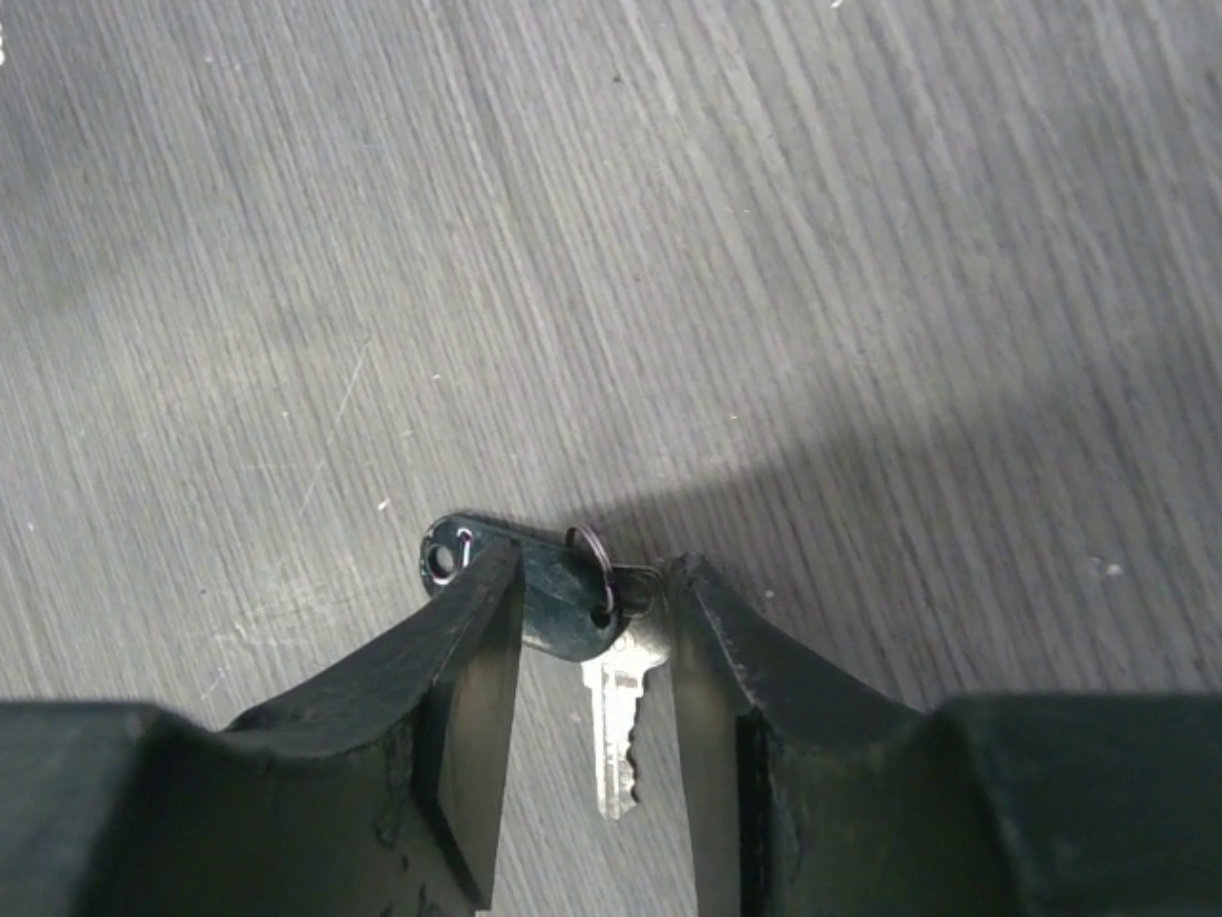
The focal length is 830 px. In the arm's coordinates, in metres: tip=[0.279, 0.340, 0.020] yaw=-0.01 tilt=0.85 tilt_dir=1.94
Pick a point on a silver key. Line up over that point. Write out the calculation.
Silver key: at (615, 673)
Where the gripper would land: (602, 563)
Error right in the picture ≈ 0.000 m
Error up in the picture ≈ -0.022 m
Picture right, in the arm's axes = (cos(yaw), sin(yaw)) = (cos(-0.01), sin(-0.01)) = (1.000, -0.010)
Picture up, in the arm's axes = (-sin(yaw), cos(yaw)) = (0.010, 1.000)
Move = error right × picture right + error up × picture up = 0.000 × (1.000, -0.010) + (-0.022) × (0.010, 1.000) = (0.000, -0.022) m
New position = tip + move = (0.279, 0.340) + (0.000, -0.022) = (0.279, 0.318) m
Length of the move = √(0.000² + (-0.022)²) = 0.022 m
Lined up to begin with (within 0.02 m)? 0.022 ≥ 0.02, so no
